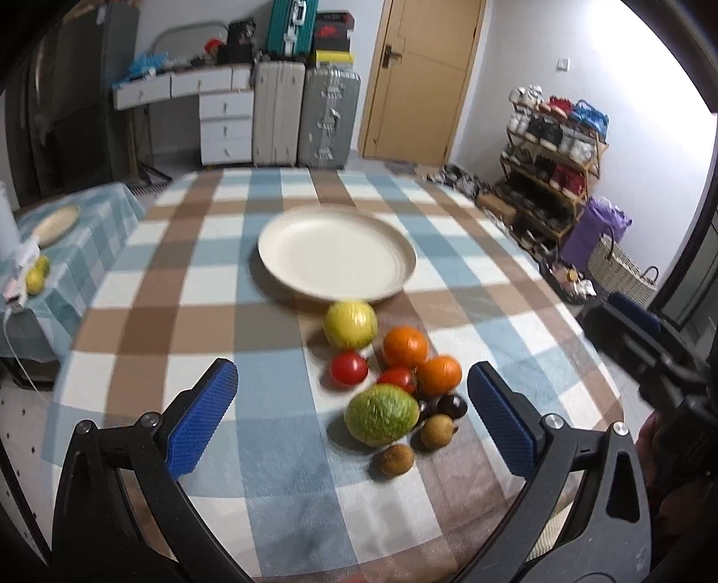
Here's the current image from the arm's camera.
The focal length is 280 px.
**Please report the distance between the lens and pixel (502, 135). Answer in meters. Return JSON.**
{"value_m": 1.8}

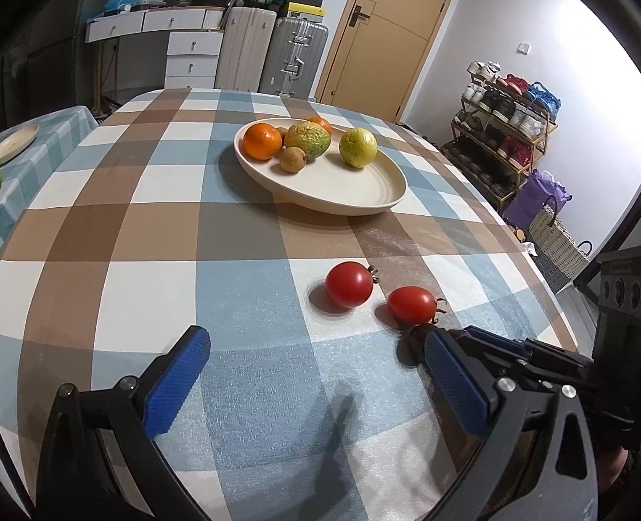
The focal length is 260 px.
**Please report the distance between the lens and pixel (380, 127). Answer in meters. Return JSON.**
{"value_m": 0.5}

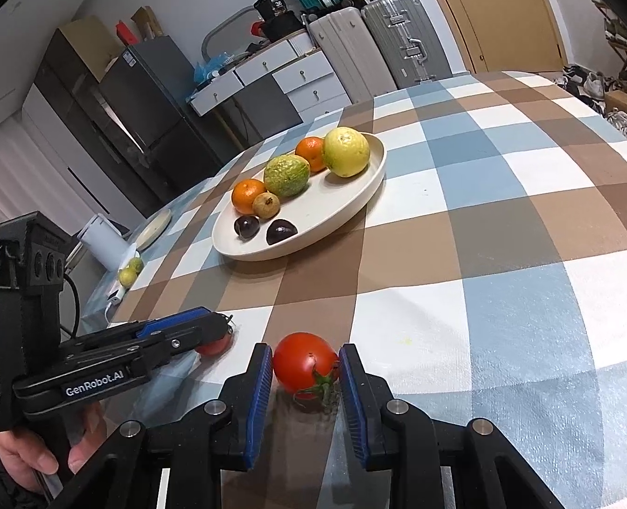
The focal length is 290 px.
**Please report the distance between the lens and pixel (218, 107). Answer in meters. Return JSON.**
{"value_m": 1.9}

